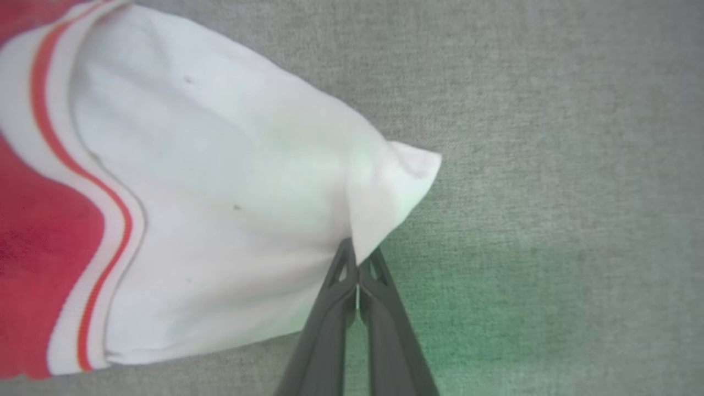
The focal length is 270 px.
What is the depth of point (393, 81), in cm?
9.5
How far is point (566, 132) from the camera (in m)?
0.10
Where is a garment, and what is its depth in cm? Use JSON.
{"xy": [194, 174], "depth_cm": 9.2}
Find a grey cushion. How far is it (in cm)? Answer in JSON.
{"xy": [543, 253], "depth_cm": 9.6}
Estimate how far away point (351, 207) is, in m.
0.09
